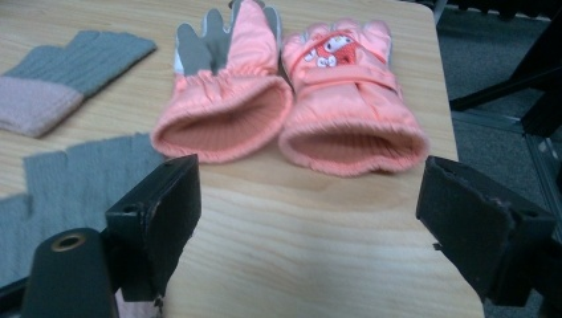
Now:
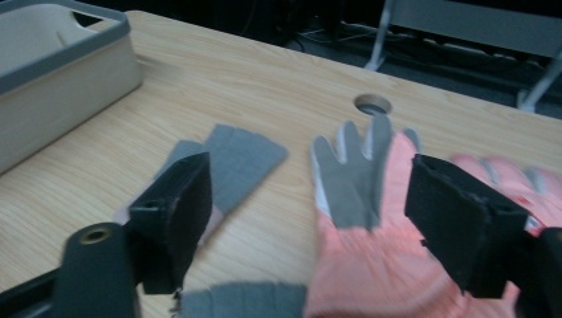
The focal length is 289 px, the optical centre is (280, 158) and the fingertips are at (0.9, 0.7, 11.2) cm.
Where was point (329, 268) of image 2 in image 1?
[174, 99]
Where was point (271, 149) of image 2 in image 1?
[138, 43]
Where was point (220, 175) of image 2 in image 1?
[80, 66]
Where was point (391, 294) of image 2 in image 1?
[220, 100]
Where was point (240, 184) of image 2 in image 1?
[102, 71]
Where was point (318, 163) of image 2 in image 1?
[179, 41]
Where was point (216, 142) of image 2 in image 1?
[78, 43]
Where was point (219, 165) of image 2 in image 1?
[79, 59]
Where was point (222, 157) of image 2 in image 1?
[82, 53]
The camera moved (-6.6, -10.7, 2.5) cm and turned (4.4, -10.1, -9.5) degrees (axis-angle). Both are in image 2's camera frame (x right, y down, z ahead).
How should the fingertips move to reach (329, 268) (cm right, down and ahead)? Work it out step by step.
Match in image 1: (174, 99)
Lens distortion: small
Without the rotation = (174, 99) rotated by (-4.4, 10.1, 9.5) degrees = (238, 112)
Parallax in y = 112 − 268 = -156 px
Pixels from centre = 112 − 158 = -46 px
Depth = (focal length × move down − pixels from centre × move ahead) / parallax = (289 × (-10.7) − (-46) × 2.5) / (-156) = (-3092.3 − (-115)) / (-156) = -2977.3 / (-156) = 19.1 cm
Right of the camera = (x − centre x) × depth / focal length = (329 − 280) × 19.1 / 289 = 3.2 cm
Down from the camera = (y − centre y) × depth / focal length = (268 − 158) × 19.1 / 289 = 7.3 cm
Offset = (right, down, depth) − fingertips = (3.2, 7.3, 19.1) − (0.9, 0.7, 11.2) = (2.3, 6.6, 7.9) cm
Would the fingertips close on that exact spot? no
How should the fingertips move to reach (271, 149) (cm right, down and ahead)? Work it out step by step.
Match in image 1: (138, 43)
Lens distortion: small
Without the rotation = (138, 43) rotated by (-4.4, 10.1, 9.5) degrees = (216, 58)
Parallax in y = 58 − 149 = -91 px
Pixels from centre = 58 − 158 = -100 px
Depth = (focal length × move down − pixels from centre × move ahead) / parallax = (289 × (-10.7) − (-100) × 2.5) / (-91) = (-3092.3 − (-250)) / (-91) = -2842.3 / (-91) = 31.2 cm
Right of the camera = (x − centre x) × depth / focal length = (271 − 280) × 31.2 / 289 = -1.0 cm
Down from the camera = (y − centre y) × depth / focal length = (149 − 158) × 31.2 / 289 = -1.0 cm
Offset = (right, down, depth) − fingertips = (-1.0, -1.0, 31.2) − (0.9, 0.7, 11.2) = (-1.9, -1.7, 20.0) cm
Would the fingertips close on that exact spot? no
